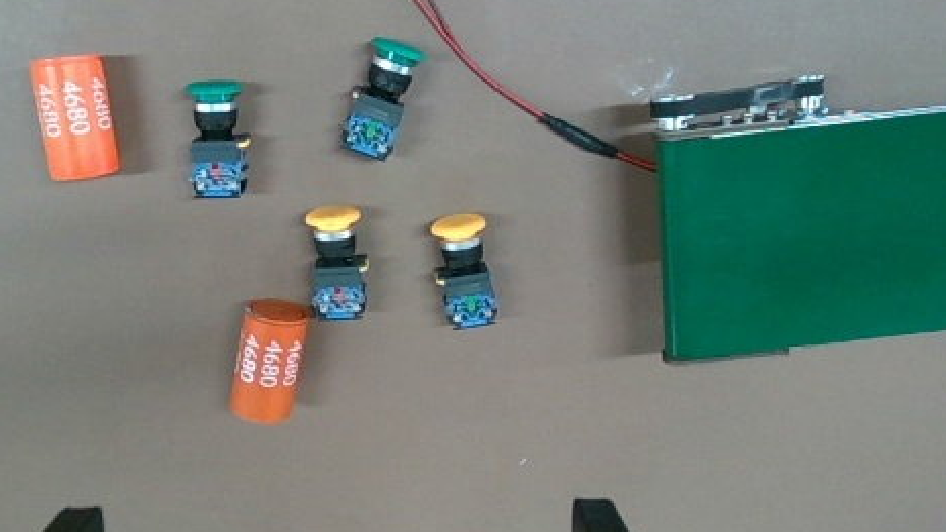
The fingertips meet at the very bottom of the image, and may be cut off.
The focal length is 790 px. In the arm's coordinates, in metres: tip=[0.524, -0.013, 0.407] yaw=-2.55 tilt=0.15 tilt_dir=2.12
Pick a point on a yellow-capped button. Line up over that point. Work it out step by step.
Yellow-capped button: at (457, 225)
Going straight down, the gripper lands at: (382, 174)
Gap right in the image ≈ 0.053 m
Gap up in the image ≈ -0.032 m
Image right, in the arm's axes = (cos(yaw), sin(yaw)) = (cos(-2.55), sin(-2.55)) = (-0.830, -0.558)
Image up, in the arm's axes = (-sin(yaw), cos(yaw)) = (0.558, -0.830)
Move = gap right × image right + gap up × image up = 0.053 × (-0.830, -0.558) + (-0.032) × (0.558, -0.830) = (-0.062, -0.003) m
Goal = tip + move = (0.524, -0.013) + (-0.062, -0.003) = (0.462, -0.016) m
Length of the move = √((-0.062)² + (-0.003)²) = 0.062 m
Lined up to begin with (within 0.02 m)? 0.062 ≥ 0.02, so no
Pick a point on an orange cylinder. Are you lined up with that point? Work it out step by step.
Orange cylinder: at (72, 100)
Going straight down, the gripper lands at: (382, 174)
Gap right in the image ≈ -0.201 m
Gap up in the image ≈ 0.061 m
Image right, in the arm's axes = (cos(yaw), sin(yaw)) = (cos(-2.55), sin(-2.55)) = (-0.830, -0.558)
Image up, in the arm's axes = (-sin(yaw), cos(yaw)) = (0.558, -0.830)
Move = gap right × image right + gap up × image up = -0.201 × (-0.830, -0.558) + 0.061 × (0.558, -0.830) = (0.201, 0.062) m
Goal = tip + move = (0.524, -0.013) + (0.201, 0.062) = (0.725, 0.049) m
Length of the move = √(0.201² + 0.062²) = 0.210 m
Lined up (within 0.02 m)? 0.210 ≥ 0.02, so no
